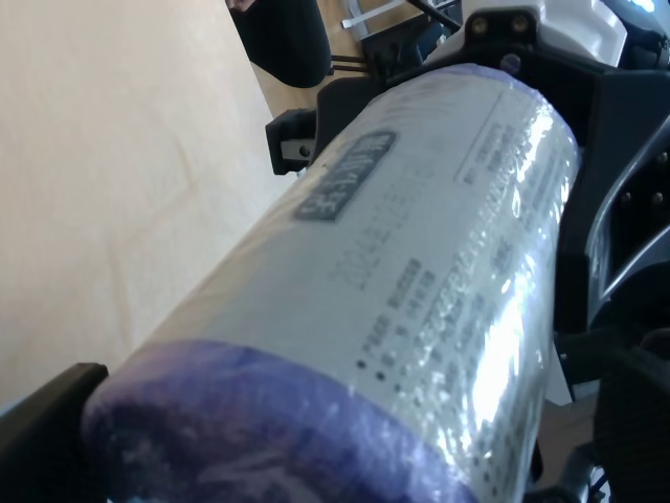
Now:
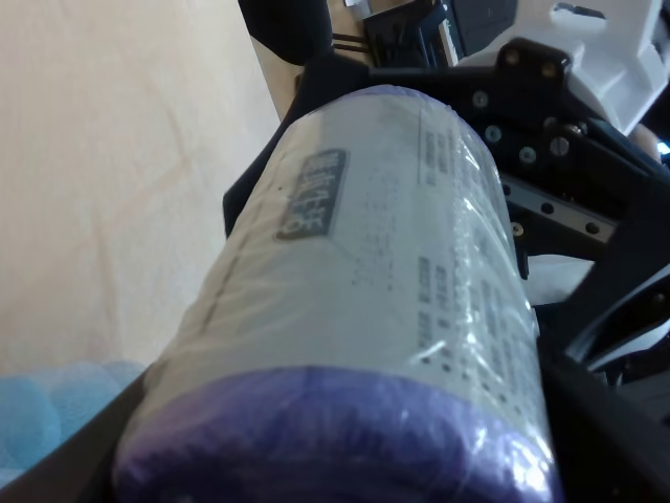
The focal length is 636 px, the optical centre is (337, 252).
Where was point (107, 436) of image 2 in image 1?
on the gripper
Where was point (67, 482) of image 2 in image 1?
on the gripper
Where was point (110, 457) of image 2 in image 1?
on the gripper
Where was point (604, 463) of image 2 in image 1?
on the gripper
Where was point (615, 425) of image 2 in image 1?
on the gripper
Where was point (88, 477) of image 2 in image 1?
on the gripper
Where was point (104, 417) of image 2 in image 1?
on the gripper
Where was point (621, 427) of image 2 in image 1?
on the gripper
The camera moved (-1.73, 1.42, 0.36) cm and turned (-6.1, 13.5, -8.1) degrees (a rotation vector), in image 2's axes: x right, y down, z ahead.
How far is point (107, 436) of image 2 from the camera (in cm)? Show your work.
In image 1: it moves with the camera, so can't triangulate
Estimated depth ≈ 9.6 cm
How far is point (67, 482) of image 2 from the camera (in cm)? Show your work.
In image 1: it moves with the camera, so can't triangulate
Estimated depth ≈ 8.5 cm
